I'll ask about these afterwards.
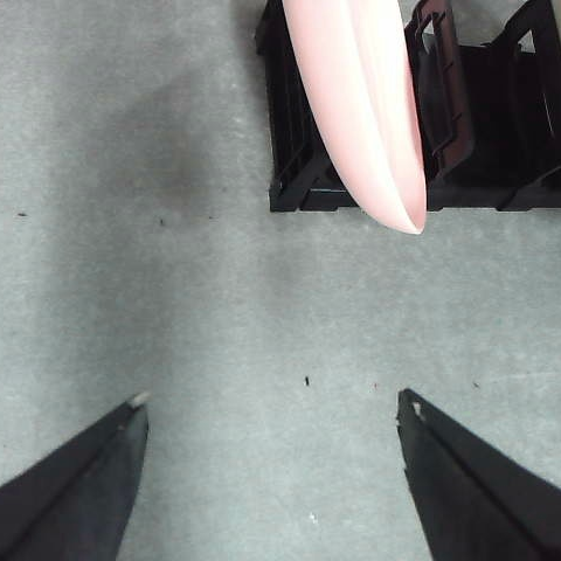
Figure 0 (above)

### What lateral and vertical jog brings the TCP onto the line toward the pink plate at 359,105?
3.0 cm right; 6.3 cm up

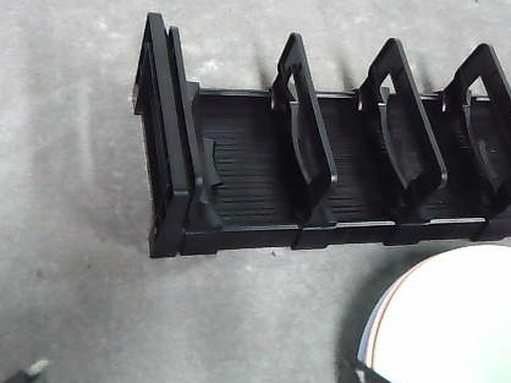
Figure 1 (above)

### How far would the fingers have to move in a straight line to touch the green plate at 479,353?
roughly 29.9 cm

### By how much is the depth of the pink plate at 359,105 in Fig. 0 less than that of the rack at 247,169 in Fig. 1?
18.5 cm

